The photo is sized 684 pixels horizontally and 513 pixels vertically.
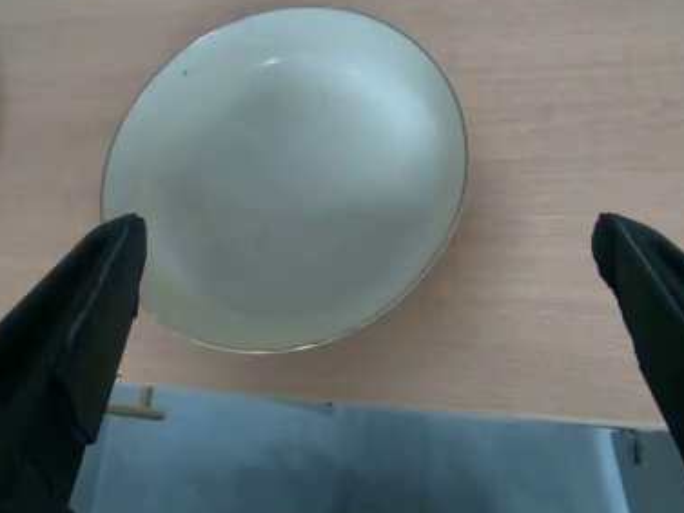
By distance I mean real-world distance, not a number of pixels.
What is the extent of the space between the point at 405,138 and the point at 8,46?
230mm

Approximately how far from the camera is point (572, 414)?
0.622 ft

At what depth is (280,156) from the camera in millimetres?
248

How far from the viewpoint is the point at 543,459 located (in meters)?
0.902

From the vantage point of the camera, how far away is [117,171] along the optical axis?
9.82 inches

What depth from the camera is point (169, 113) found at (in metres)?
0.258

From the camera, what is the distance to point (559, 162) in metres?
0.221

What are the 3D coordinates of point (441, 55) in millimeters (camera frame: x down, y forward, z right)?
(-85, 250, 42)

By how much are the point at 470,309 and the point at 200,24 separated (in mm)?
193

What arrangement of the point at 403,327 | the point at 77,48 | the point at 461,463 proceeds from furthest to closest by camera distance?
the point at 461,463 > the point at 77,48 > the point at 403,327

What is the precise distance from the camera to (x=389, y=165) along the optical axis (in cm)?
23.5

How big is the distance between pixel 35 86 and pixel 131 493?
0.890 metres

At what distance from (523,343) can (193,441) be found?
0.923 metres

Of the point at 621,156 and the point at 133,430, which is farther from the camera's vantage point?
the point at 133,430

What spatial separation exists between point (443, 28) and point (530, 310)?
5.12 inches

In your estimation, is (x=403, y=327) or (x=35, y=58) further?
(x=35, y=58)

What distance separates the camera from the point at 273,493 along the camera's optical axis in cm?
96.9

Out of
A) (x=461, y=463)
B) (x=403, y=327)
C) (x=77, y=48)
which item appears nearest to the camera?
(x=403, y=327)

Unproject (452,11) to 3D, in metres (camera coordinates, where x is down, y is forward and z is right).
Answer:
(-0.107, 0.257, 0.048)

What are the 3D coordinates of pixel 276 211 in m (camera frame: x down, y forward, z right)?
(-0.018, 0.239, -0.026)

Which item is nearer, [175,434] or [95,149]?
[95,149]

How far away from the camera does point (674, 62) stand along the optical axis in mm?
226

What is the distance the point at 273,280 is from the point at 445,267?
6.5 centimetres
